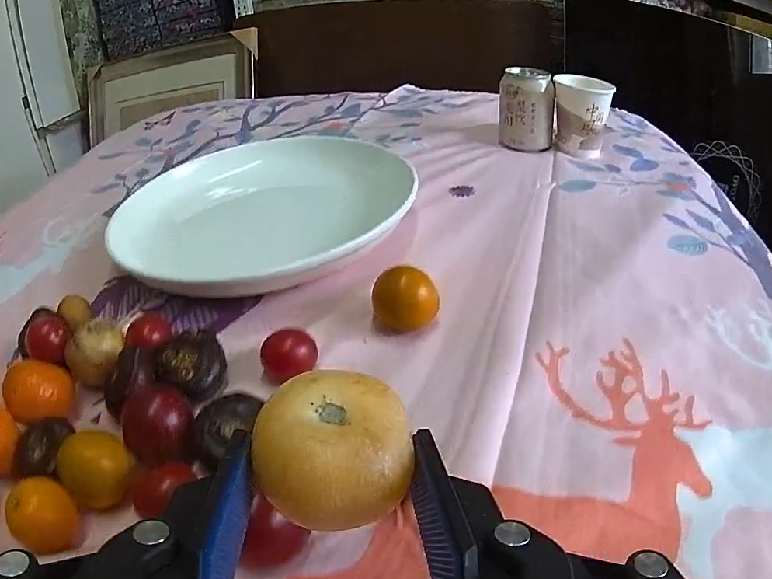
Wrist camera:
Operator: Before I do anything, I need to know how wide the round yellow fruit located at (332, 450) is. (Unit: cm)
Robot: roughly 3.9 centimetres
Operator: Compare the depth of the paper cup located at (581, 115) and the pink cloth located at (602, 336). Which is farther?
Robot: The paper cup is more distant.
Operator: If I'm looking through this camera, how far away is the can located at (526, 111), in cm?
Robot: I'd say 45.7 centimetres.
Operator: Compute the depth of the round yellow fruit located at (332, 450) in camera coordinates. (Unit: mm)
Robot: Looks like 104 millimetres.
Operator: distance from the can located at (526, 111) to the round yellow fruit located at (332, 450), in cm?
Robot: Looks like 48.5 centimetres.
